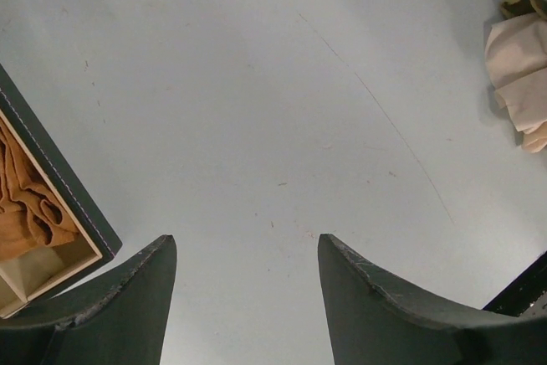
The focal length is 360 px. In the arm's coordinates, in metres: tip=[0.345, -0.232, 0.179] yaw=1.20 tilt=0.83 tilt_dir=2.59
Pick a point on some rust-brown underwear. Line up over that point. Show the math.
Rust-brown underwear: at (2, 185)
Going straight down, the gripper lands at: (211, 209)
Gap right in the picture ≈ -0.141 m
Gap up in the picture ≈ 0.023 m
Picture right, in the arm's axes = (cos(yaw), sin(yaw)) = (cos(1.20), sin(1.20)) = (0.362, 0.932)
Picture up, in the arm's axes = (-sin(yaw), cos(yaw)) = (-0.932, 0.362)
Move = gap right × picture right + gap up × picture up = -0.141 × (0.362, 0.932) + 0.023 × (-0.932, 0.362) = (-0.072, -0.123) m
New position = tip + move = (0.345, -0.232) + (-0.072, -0.123) = (0.273, -0.355) m
Length of the move = √((-0.072)² + (-0.123)²) = 0.143 m
Already lined up (within 0.02 m)? 0.143 ≥ 0.02, so no
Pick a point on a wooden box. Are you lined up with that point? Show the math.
Wooden box: at (35, 139)
Going straight down, the gripper lands at: (211, 209)
Gap right in the picture ≈ -0.122 m
Gap up in the picture ≈ 0.054 m
Picture right, in the arm's axes = (cos(yaw), sin(yaw)) = (cos(1.20), sin(1.20)) = (0.362, 0.932)
Picture up, in the arm's axes = (-sin(yaw), cos(yaw)) = (-0.932, 0.362)
Move = gap right × picture right + gap up × picture up = -0.122 × (0.362, 0.932) + 0.054 × (-0.932, 0.362) = (-0.094, -0.094) m
New position = tip + move = (0.345, -0.232) + (-0.094, -0.094) = (0.251, -0.326) m
Length of the move = √((-0.094)² + (-0.094)²) = 0.133 m
Lined up (within 0.02 m)? 0.133 ≥ 0.02, so no
